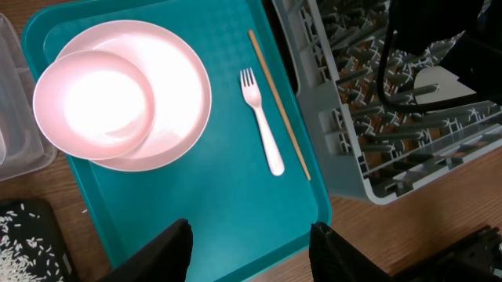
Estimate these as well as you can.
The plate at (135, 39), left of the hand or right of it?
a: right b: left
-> b: left
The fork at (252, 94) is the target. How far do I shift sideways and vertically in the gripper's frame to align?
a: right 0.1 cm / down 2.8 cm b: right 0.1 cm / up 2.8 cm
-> a: right 0.1 cm / down 2.8 cm
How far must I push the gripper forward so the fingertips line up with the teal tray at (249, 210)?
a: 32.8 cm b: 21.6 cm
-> b: 21.6 cm
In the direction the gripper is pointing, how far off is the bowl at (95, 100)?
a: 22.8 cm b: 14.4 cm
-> a: 22.8 cm
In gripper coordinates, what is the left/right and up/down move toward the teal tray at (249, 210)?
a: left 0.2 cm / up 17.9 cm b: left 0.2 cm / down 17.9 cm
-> b: left 0.2 cm / down 17.9 cm
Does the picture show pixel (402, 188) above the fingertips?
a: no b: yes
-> b: yes
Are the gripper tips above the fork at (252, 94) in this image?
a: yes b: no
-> b: no
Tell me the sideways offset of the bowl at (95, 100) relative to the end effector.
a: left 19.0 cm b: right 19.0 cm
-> a: left 19.0 cm
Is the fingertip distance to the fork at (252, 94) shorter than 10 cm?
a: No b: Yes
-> a: No
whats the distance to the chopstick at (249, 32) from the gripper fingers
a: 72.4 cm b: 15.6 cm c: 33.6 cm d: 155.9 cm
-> c: 33.6 cm
